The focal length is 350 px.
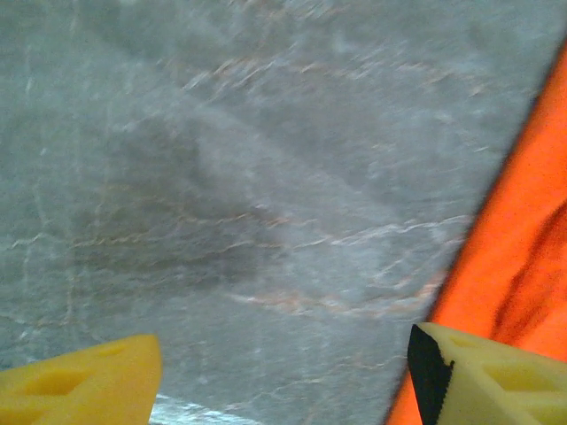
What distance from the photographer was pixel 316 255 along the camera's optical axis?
148 millimetres

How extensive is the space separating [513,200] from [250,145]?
0.139m

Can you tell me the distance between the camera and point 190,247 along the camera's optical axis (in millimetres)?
130

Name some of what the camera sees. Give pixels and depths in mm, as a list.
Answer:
- orange cloth [523,248]: 182 mm

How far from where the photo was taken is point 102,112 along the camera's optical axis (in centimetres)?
11.4

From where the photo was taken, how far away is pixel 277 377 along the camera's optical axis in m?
0.152

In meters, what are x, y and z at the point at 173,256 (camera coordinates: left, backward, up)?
(0.039, -0.129, -0.016)

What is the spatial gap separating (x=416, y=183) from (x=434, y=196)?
0.041ft

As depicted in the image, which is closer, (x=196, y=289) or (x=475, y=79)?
(x=196, y=289)

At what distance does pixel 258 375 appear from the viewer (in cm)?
14.9

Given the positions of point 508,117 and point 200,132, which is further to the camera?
point 508,117

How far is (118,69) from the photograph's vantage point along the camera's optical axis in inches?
4.45

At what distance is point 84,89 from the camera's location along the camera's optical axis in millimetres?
111

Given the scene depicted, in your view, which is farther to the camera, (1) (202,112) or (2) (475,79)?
(2) (475,79)

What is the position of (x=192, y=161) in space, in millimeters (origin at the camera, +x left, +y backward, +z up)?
(31, -126, 19)

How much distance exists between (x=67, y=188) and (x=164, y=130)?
3.7 centimetres

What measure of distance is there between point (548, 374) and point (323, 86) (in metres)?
0.113

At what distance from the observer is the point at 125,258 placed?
12.4cm
